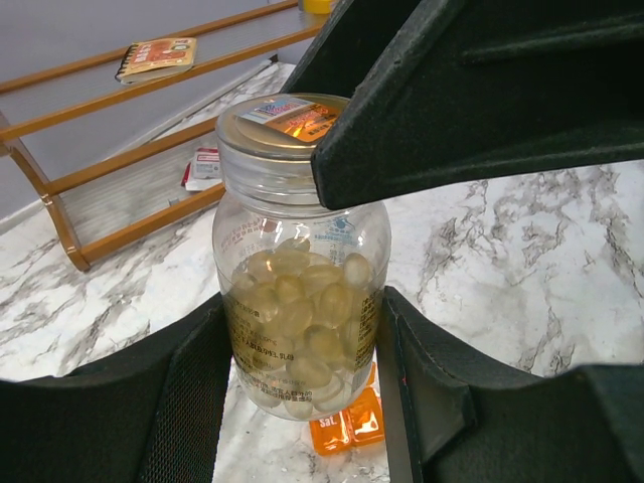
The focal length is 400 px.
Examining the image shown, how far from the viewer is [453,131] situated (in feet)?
0.25

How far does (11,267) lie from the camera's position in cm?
46.5

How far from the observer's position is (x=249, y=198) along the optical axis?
0.286 ft

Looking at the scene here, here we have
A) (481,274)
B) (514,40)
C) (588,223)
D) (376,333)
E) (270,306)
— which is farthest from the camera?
(588,223)

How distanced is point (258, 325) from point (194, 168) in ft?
1.52

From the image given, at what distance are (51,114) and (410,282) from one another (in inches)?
15.68

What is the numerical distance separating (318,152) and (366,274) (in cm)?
3.8

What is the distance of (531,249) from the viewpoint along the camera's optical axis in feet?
1.42

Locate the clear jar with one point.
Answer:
[300, 215]

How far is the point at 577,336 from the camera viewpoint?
356 mm

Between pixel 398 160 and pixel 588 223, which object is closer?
pixel 398 160

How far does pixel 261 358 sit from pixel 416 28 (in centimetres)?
8.9

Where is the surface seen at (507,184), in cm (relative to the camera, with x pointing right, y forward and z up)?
(23.7, 51.1, 8.1)

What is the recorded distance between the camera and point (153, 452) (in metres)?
0.07

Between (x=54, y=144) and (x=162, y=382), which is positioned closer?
(x=162, y=382)

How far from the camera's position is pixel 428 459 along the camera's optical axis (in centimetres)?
7.8

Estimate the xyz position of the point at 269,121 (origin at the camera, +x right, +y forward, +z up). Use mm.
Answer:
(-13, 87, 28)

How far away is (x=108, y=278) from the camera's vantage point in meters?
0.44
